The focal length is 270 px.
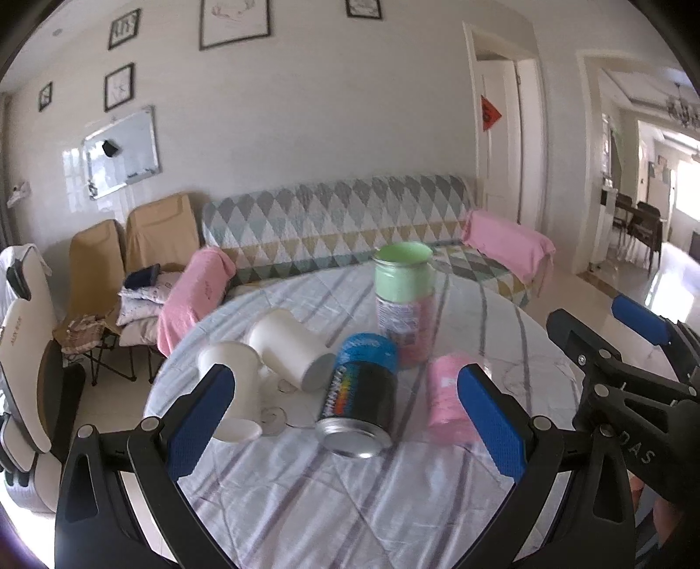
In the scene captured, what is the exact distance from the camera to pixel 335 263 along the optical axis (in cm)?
139.9

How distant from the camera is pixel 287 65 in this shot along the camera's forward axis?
3.580ft

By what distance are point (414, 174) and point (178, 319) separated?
59.62 inches

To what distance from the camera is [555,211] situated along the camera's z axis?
1.880 meters

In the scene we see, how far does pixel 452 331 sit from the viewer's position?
0.340 meters

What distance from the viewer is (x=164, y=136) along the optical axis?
1.086 m

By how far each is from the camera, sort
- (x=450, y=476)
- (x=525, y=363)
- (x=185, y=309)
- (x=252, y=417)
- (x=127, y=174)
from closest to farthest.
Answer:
(x=450, y=476)
(x=252, y=417)
(x=525, y=363)
(x=185, y=309)
(x=127, y=174)

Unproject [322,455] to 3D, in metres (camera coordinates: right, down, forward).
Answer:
(-0.019, 0.148, 0.206)

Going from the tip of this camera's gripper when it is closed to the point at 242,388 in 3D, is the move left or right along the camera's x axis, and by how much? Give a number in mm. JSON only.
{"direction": "left", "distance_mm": 92}

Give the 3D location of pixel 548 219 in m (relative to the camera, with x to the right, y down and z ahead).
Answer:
(1.972, -0.665, 1.973)

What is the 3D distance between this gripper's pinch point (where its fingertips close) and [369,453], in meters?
0.118

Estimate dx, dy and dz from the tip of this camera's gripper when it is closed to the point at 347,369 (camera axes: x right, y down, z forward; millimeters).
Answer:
(4, 36, 98)

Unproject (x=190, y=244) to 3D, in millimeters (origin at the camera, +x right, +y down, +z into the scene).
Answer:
(-829, -238, 1282)

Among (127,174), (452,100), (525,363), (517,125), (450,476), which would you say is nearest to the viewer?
(450,476)

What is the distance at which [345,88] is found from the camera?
1.232 meters

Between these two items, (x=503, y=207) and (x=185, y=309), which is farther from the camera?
(x=503, y=207)

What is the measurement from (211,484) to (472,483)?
0.225 meters

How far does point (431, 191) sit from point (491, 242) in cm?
45.8

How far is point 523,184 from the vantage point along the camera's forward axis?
207.5 centimetres

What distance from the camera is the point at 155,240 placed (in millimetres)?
1239

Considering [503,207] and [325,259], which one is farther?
[503,207]

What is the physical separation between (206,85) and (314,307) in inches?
58.23

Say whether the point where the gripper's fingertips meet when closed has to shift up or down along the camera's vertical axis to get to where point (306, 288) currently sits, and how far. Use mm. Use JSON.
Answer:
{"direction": "up", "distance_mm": 35}

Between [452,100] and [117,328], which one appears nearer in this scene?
[117,328]

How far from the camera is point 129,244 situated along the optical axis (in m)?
1.189

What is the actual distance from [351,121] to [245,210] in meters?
0.785

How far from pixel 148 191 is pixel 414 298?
5.351 ft
